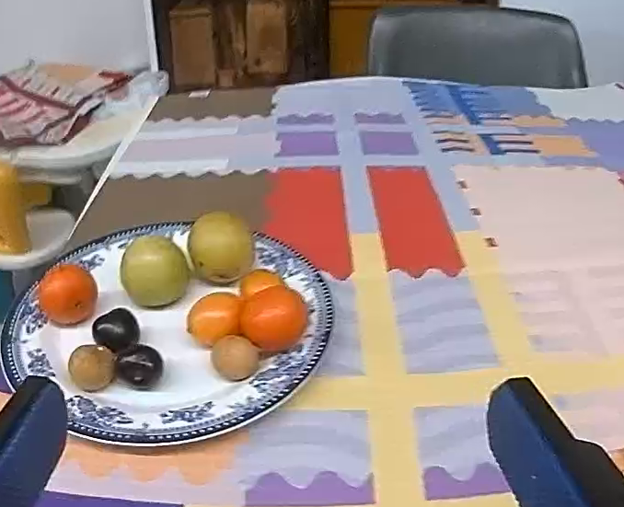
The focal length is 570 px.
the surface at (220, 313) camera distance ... 329 millimeters
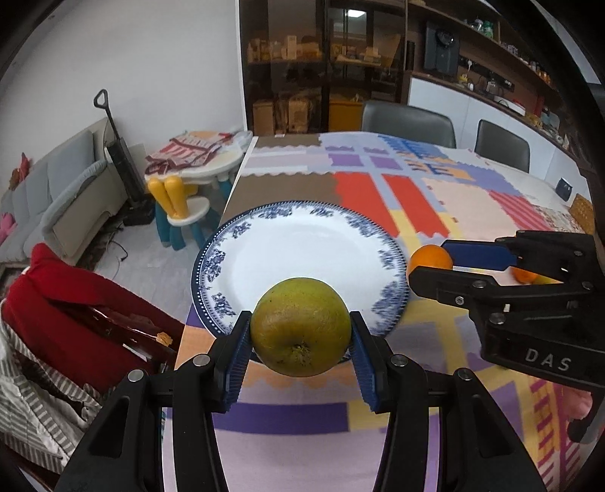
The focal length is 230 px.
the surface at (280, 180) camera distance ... 375 millimeters
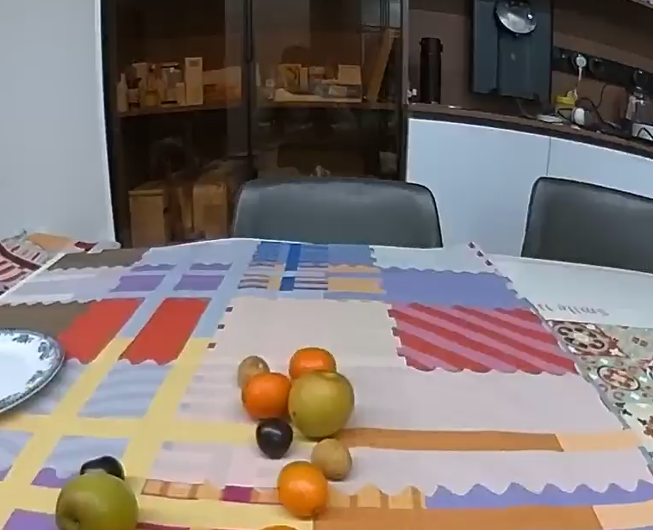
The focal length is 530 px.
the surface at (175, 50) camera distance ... 1497 millimeters
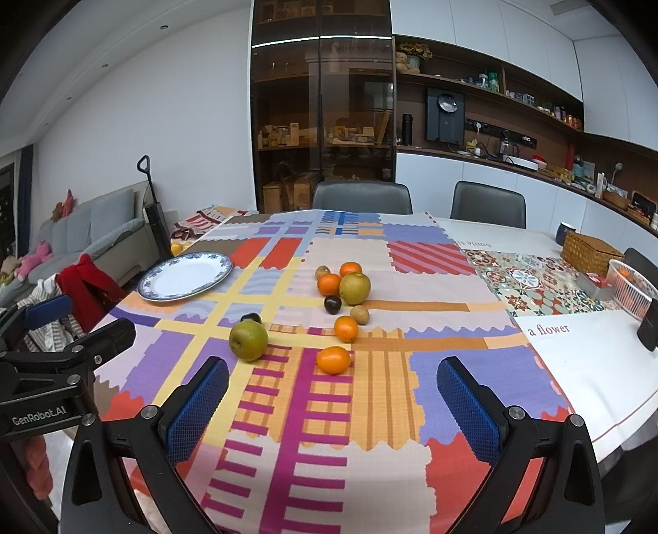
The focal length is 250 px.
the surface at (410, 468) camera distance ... 174 millimeters
